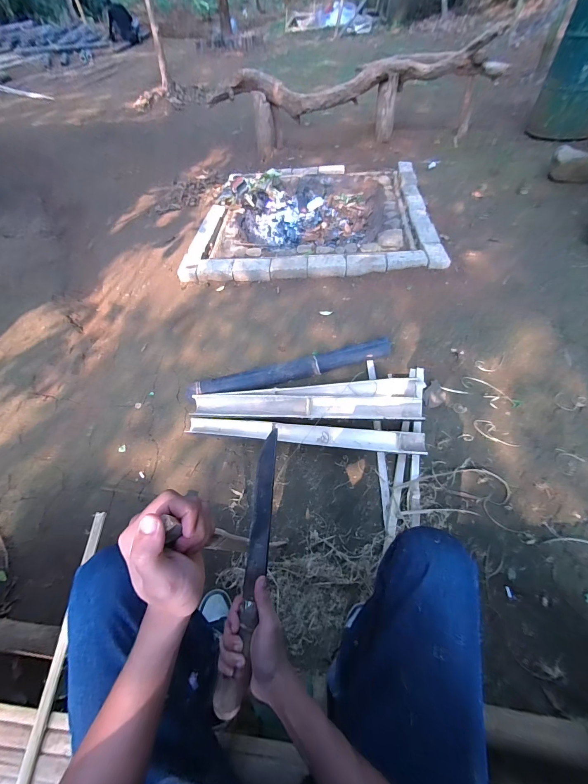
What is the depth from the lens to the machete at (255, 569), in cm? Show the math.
Opposite edges: (277, 429), (222, 720)
Physical size across the line of sight ≈ 41.7 cm
Size in the image = √((277 − 222)² + (720 − 429)²) = 296 px
Focal length ≈ 320 px
Depth = focal length × physical size ÷ size in the image = 320 × 41.7 ÷ 296 = 45.1 cm
